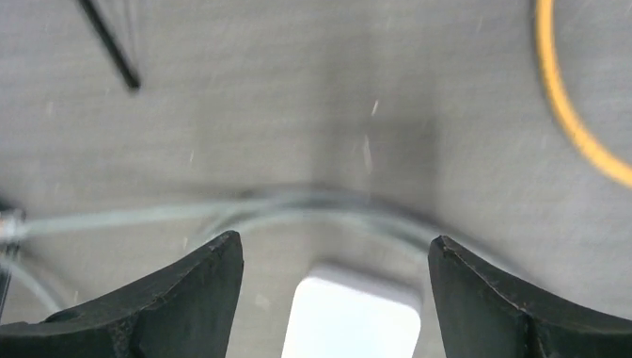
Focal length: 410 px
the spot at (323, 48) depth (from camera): 21 centimeters
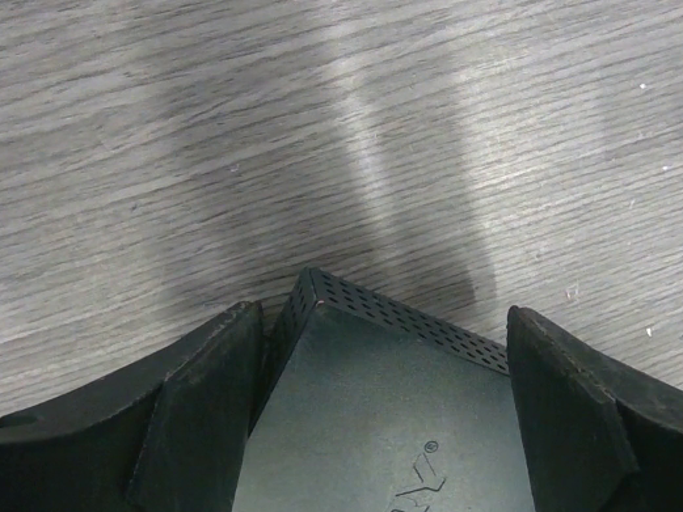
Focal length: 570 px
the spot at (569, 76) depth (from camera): 14 centimeters
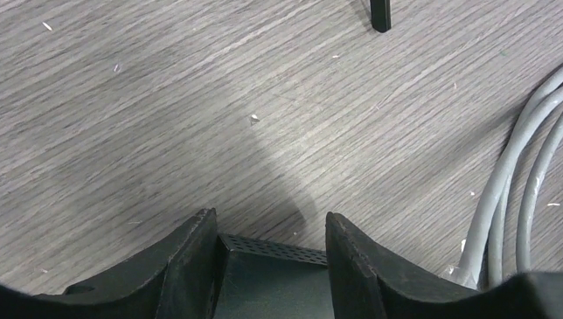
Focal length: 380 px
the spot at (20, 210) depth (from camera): 13 centimeters
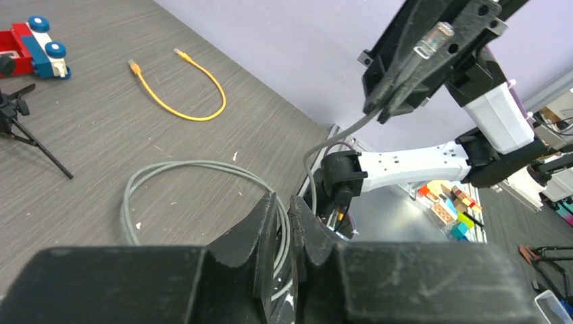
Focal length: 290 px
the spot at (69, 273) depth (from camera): 3 centimeters
